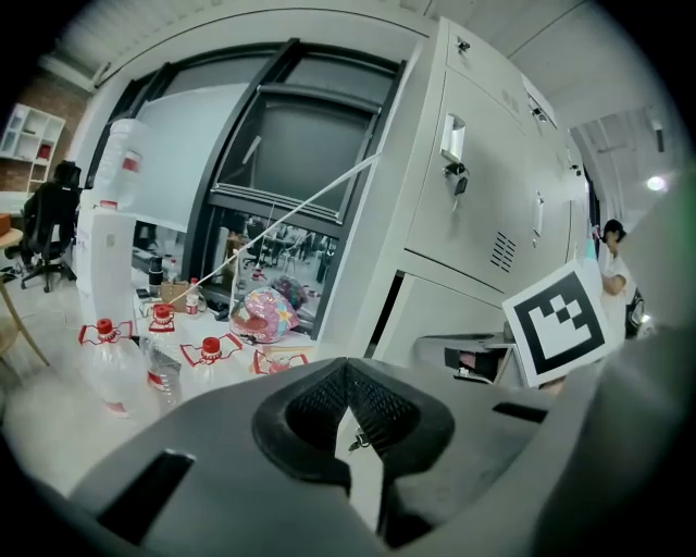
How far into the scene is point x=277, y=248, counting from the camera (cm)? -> 112.6
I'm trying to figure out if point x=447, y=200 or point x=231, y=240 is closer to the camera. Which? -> point x=447, y=200
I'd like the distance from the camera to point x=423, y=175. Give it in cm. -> 20.1
